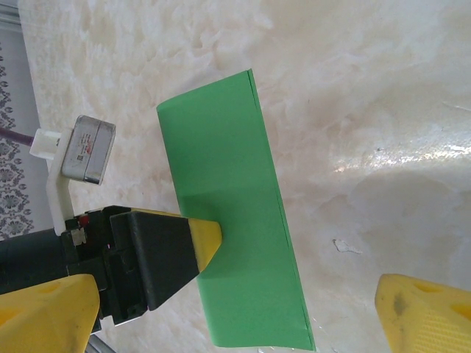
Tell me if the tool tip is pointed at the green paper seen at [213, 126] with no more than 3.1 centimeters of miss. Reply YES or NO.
YES

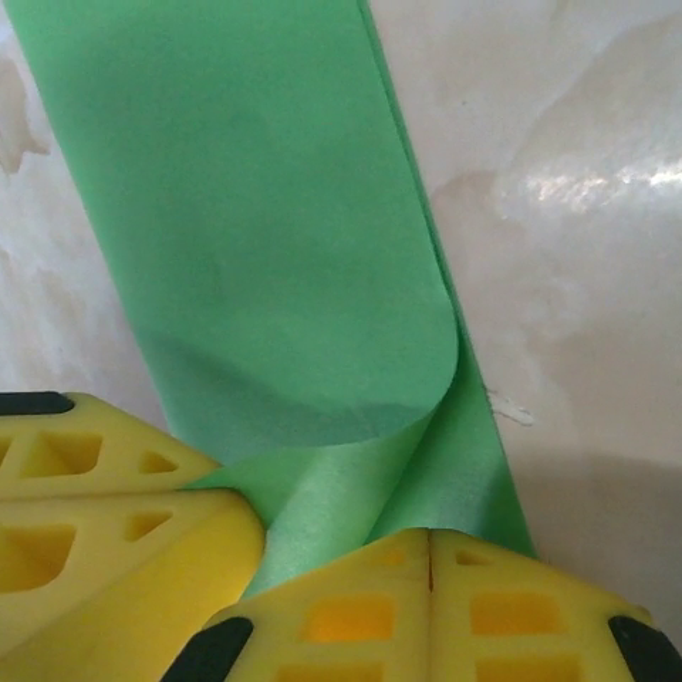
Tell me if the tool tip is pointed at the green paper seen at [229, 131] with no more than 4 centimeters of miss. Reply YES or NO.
NO

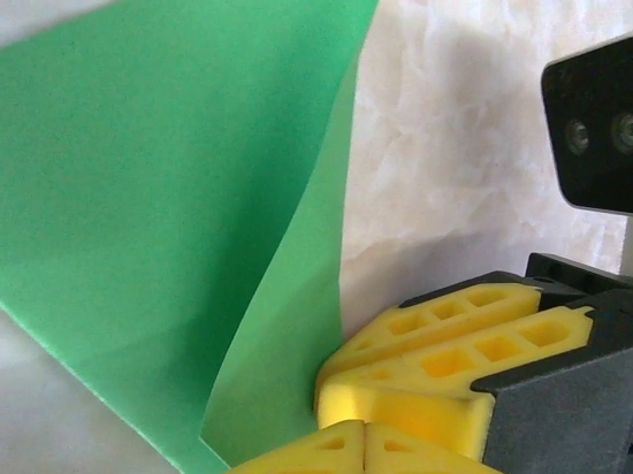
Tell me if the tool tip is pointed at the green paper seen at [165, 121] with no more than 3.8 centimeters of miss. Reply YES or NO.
NO

